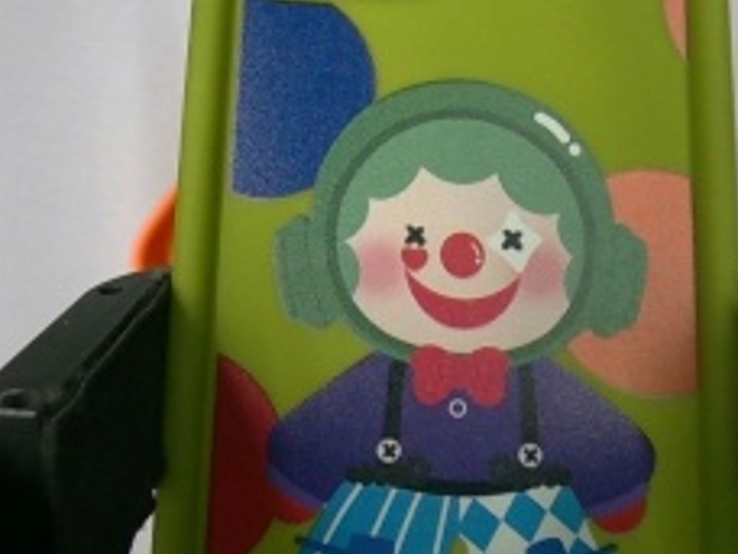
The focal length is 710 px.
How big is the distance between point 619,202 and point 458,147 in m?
0.020

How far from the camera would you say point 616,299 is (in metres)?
0.079

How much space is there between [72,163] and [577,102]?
148 millimetres

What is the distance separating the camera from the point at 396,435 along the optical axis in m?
0.077

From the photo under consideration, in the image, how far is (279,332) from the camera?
0.079 m

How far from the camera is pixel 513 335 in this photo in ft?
0.257

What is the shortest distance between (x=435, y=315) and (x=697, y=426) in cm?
3.1

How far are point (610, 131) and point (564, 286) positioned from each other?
0.063ft

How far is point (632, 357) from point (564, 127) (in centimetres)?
2.7

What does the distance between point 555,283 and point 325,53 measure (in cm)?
3.8

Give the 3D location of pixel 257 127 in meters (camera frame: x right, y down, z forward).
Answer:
(-0.013, -0.017, 0.082)

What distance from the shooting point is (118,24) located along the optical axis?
0.196m

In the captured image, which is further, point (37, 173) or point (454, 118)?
point (37, 173)

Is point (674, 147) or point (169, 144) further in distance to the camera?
point (169, 144)

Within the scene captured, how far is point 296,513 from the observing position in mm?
76

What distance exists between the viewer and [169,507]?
76mm

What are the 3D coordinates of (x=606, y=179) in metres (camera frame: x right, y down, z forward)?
(0.027, -0.011, 0.080)

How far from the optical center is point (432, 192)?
0.081 meters

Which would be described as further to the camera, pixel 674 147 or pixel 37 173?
pixel 37 173

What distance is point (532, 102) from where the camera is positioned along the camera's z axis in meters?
0.082

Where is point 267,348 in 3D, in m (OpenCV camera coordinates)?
(-0.011, 0.008, 0.079)
